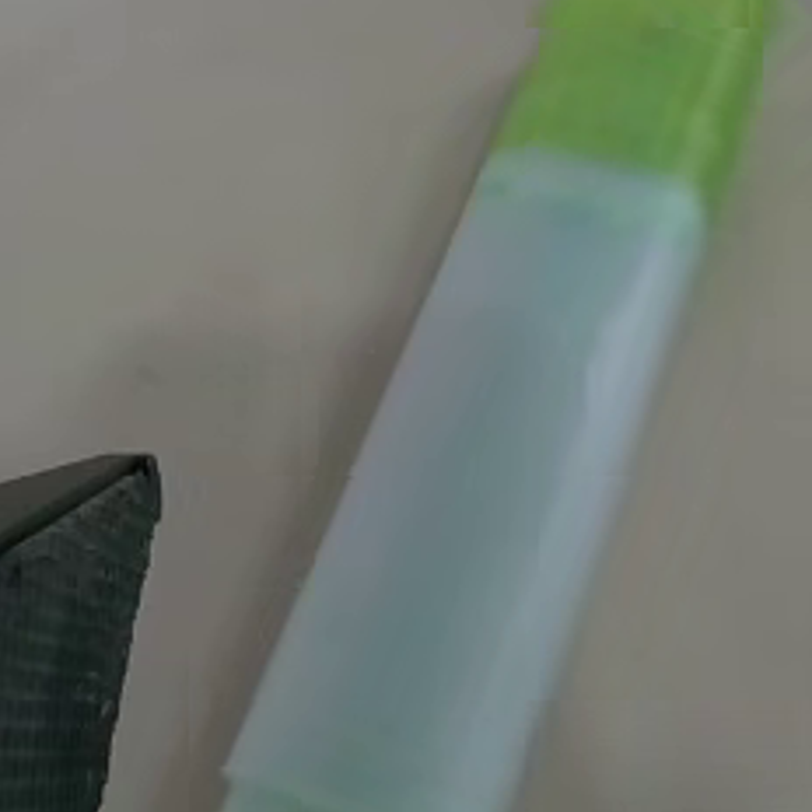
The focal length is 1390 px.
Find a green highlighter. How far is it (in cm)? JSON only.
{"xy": [411, 673], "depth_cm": 12.9}
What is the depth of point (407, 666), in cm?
13.0
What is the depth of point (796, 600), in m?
0.13
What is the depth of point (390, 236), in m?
0.17
